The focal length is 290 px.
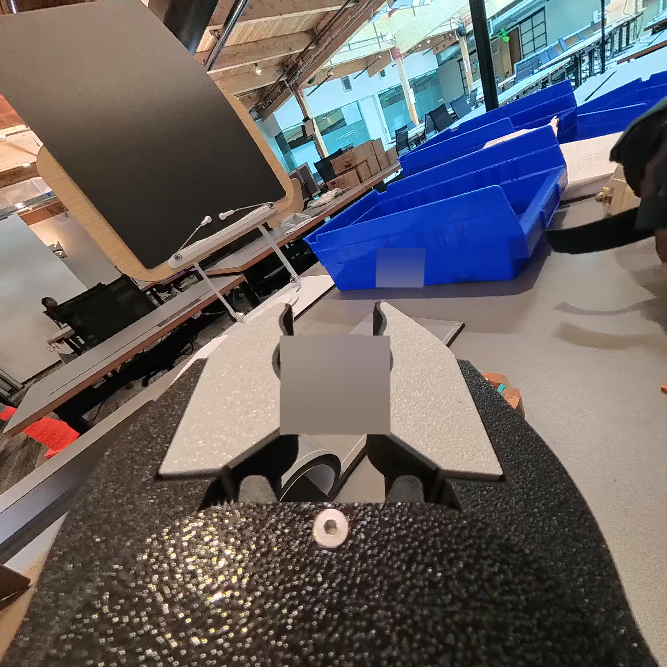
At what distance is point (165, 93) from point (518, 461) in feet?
2.254

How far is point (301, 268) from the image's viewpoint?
233.0cm

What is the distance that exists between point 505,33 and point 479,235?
7.111 m

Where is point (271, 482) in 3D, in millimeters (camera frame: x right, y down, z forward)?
(-16, 38, 74)

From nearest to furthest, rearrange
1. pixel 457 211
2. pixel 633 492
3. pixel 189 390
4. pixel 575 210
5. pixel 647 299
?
pixel 189 390 < pixel 633 492 < pixel 647 299 < pixel 457 211 < pixel 575 210

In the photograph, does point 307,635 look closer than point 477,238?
Yes

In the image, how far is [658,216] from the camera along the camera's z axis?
0.556 feet

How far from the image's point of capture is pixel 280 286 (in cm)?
226.5

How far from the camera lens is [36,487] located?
388 millimetres

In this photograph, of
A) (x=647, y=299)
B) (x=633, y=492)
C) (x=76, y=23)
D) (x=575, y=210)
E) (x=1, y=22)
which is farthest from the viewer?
(x=76, y=23)

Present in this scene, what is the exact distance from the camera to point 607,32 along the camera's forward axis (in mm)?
3633

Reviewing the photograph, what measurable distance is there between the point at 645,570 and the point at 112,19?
874mm

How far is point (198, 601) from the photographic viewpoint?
1.65 inches

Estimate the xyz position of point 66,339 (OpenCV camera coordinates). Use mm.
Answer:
(-2665, 54, 2903)

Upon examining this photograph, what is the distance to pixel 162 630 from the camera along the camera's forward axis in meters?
0.039

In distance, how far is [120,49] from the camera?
0.474 meters

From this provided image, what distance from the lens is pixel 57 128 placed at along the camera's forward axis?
16.52 inches

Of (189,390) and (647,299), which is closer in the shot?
(189,390)

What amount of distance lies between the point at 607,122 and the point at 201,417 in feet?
2.877

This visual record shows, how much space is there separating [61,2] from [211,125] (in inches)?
173.18

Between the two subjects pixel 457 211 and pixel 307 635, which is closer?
pixel 307 635

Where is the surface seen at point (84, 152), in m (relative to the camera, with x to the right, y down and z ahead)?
(-0.370, -0.270, 0.429)

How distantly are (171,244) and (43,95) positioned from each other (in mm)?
261
